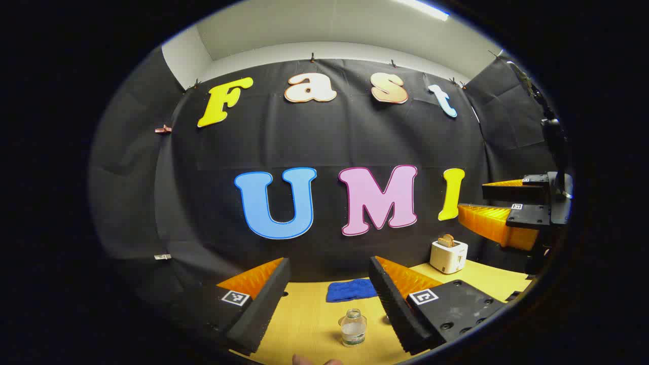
Give the depth of the surface at (304, 115) relative to the camera.
It's roughly 623 mm from the lens.
In three-dimensional space, how far apart are the surface at (264, 207) and the surface at (304, 191)?
Just about 175 mm.
What's the range from the camera to the surface at (242, 226)?
Looks like 605 mm.
If I'm looking through this camera, how far away is the surface at (265, 140)?
I'd estimate 608 mm.
Guess how far the surface at (431, 154) is from the lens.
That's 648 mm.
distance camera the surface at (264, 207)
It's 602 mm away.
Under 1100 mm from the camera, the surface at (304, 191)? Return a boolean.
True
